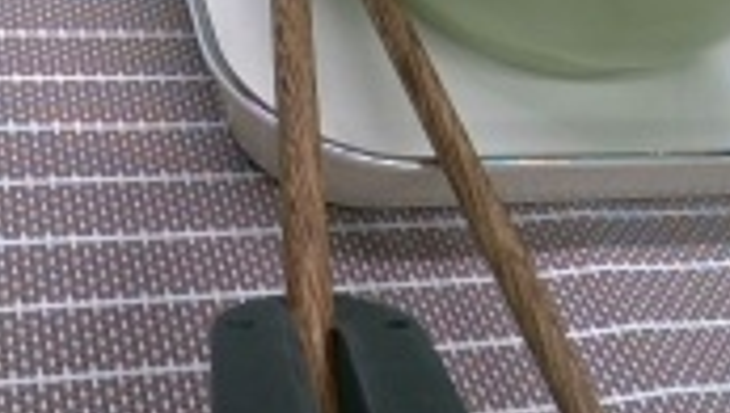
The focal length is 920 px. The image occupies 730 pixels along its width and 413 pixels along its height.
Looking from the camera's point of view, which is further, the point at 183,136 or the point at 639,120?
the point at 639,120

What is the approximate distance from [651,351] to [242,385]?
0.095 m

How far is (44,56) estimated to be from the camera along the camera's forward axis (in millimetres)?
167

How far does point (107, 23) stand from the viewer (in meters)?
0.179

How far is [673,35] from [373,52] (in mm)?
55

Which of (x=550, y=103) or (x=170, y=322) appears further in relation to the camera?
(x=550, y=103)

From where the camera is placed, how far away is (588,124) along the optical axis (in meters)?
0.195

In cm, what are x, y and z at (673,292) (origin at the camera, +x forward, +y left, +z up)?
(17.3, -5.4, -1.6)

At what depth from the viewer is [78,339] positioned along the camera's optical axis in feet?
0.425

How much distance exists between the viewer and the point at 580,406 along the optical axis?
0.398 feet

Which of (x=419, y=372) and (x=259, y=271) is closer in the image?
(x=419, y=372)

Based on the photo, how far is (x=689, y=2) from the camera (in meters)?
0.175

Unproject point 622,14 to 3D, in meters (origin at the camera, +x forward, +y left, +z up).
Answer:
(0.177, -0.044, 0.033)

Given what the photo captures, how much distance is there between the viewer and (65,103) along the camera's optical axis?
16.1 centimetres

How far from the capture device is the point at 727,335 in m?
0.170

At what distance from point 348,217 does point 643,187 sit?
5.6cm

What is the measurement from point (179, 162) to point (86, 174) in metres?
0.017

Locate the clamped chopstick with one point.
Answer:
(301, 200)
